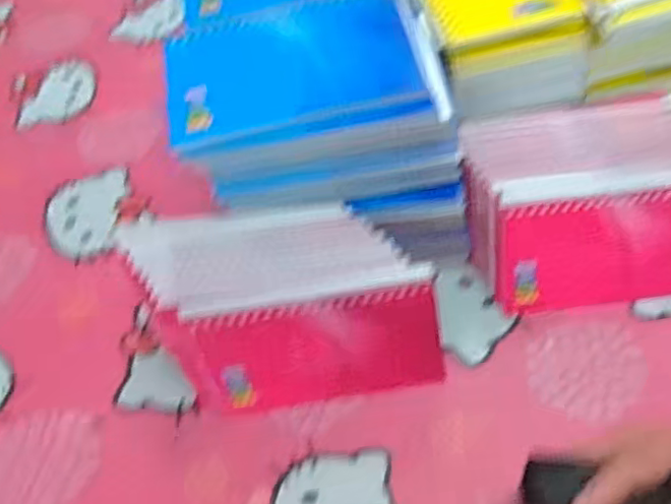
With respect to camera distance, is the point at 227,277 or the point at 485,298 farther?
the point at 485,298

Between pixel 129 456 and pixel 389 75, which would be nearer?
pixel 389 75

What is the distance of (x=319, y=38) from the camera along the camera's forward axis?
0.335 m

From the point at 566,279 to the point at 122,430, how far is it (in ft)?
0.912

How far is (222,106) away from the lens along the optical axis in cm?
32.3

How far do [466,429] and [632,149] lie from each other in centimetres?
18.9

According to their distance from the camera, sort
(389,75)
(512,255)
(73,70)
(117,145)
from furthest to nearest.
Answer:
(73,70) > (117,145) > (512,255) > (389,75)

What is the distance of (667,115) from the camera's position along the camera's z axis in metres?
0.354

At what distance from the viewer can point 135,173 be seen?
50.3 centimetres

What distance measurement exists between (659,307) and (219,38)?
0.993 ft

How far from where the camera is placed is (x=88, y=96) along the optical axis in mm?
572

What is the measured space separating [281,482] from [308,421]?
0.036m

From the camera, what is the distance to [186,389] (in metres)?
0.388

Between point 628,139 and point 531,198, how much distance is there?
74 mm

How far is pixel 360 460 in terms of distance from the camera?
1.132 feet

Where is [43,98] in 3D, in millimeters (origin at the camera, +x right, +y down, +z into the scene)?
(-251, -135, 571)

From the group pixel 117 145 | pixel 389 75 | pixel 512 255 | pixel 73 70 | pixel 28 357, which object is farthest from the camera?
pixel 73 70

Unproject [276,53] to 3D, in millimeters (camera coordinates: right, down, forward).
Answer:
(-30, -106, 334)

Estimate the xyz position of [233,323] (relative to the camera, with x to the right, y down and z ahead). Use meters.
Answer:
(-0.051, 0.037, 0.329)

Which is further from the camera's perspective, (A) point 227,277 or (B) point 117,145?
(B) point 117,145

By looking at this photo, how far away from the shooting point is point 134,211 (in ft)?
1.559

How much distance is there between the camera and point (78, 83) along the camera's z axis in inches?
22.83

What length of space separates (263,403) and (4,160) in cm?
31.6
